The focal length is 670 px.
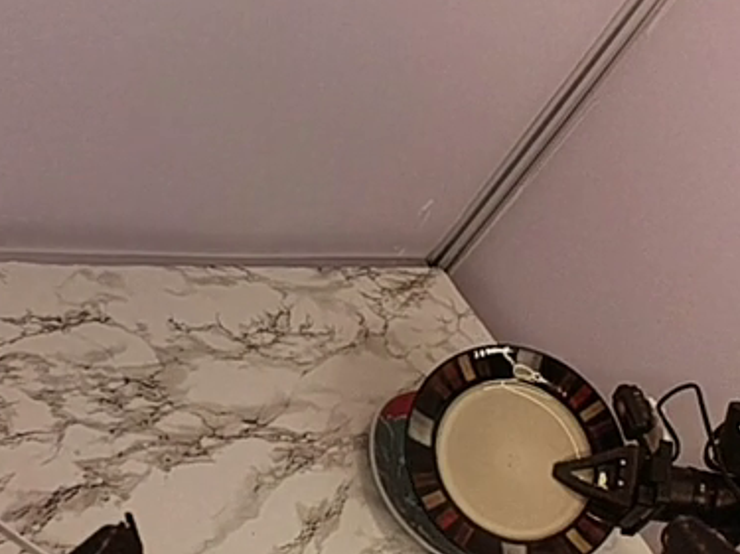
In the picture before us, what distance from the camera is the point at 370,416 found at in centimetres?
66.8

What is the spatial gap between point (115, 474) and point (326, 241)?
0.439 meters

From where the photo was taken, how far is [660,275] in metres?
0.779

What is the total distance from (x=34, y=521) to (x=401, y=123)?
0.546 m

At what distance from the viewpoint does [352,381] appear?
69.5 cm

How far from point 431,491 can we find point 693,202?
483mm

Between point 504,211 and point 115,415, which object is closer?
point 115,415

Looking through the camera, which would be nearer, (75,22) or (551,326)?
(75,22)

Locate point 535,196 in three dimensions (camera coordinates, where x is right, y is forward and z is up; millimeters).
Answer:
(233, 910, 112)

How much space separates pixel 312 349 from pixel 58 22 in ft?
1.338

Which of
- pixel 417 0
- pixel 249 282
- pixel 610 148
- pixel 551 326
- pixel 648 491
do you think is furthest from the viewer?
pixel 551 326

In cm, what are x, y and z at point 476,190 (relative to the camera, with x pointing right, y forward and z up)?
(15.1, 92.9, 12.2)

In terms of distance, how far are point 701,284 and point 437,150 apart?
36.7 cm

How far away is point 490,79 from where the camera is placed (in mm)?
754

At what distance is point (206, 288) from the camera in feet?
2.209

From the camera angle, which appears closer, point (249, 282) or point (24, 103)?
point (24, 103)

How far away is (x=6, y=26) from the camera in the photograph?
413mm

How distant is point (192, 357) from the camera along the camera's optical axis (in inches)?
23.48

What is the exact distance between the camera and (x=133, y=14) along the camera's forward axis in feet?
1.521

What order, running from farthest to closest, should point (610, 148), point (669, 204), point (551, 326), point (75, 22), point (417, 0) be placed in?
point (551, 326)
point (610, 148)
point (669, 204)
point (417, 0)
point (75, 22)

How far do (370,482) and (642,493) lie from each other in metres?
0.249

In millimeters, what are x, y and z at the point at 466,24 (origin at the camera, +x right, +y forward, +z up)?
(101, 661, 265)

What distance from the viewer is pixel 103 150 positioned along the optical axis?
1.801 ft
